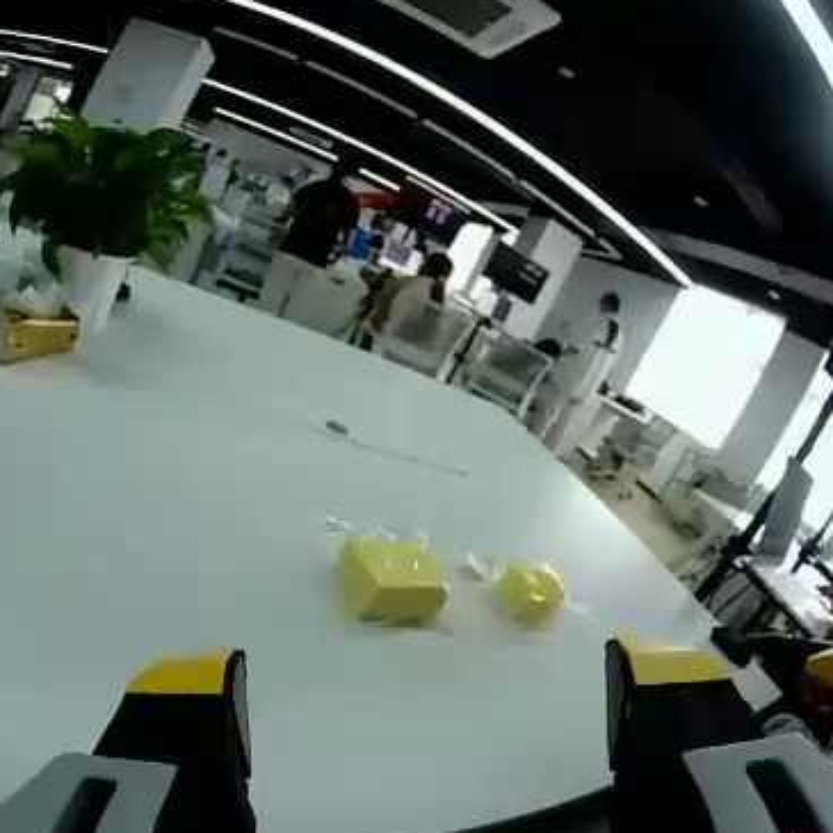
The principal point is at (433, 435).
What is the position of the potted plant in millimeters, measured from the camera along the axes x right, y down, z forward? -418, -303, 483
